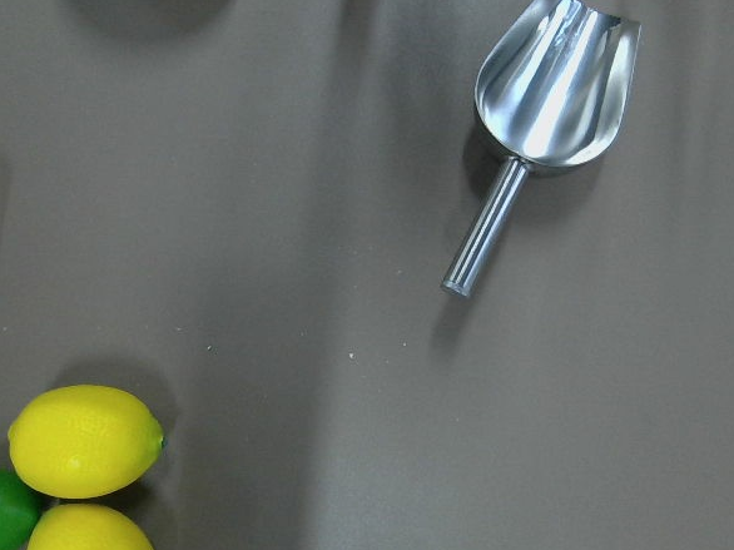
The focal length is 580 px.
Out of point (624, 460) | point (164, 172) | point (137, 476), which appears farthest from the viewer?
point (164, 172)

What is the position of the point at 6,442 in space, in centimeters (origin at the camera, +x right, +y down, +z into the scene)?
(-24.5, 11.4, 39.8)

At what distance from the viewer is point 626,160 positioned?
0.407 m

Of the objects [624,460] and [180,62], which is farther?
[180,62]

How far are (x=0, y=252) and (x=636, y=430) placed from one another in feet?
1.499

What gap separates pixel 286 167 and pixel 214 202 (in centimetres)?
5.6

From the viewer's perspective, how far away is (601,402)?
39.2cm

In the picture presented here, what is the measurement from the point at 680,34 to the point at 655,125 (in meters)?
0.072

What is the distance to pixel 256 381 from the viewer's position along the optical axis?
398 millimetres

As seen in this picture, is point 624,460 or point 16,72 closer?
point 624,460

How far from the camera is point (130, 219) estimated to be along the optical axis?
0.411 meters

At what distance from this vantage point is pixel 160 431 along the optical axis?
37.3 cm

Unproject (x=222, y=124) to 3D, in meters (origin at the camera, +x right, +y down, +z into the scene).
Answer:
(-0.103, -0.108, 0.416)

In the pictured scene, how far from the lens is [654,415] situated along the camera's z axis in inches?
15.35

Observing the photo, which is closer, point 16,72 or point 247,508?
point 247,508

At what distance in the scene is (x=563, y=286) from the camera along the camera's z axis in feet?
1.310

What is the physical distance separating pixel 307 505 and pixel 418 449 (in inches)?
3.29

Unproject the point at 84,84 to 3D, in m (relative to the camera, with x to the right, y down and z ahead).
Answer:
(-0.204, -0.137, 0.421)

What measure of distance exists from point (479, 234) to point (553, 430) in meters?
0.148

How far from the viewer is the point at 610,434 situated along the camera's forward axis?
1.278 feet

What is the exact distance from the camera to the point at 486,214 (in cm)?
35.3

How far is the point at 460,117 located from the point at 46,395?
1.067 feet

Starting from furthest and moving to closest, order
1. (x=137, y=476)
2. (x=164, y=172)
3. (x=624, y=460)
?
(x=164, y=172) → (x=624, y=460) → (x=137, y=476)
